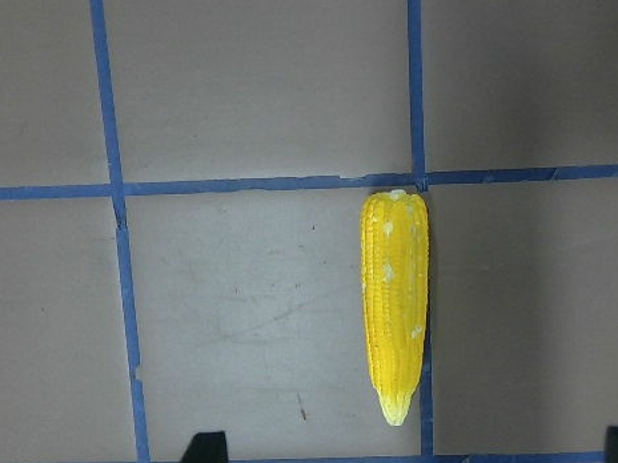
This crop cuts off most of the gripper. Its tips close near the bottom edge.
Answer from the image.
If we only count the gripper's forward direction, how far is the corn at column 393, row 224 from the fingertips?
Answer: approx. 0.276 m
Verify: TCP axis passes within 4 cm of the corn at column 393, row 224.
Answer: yep
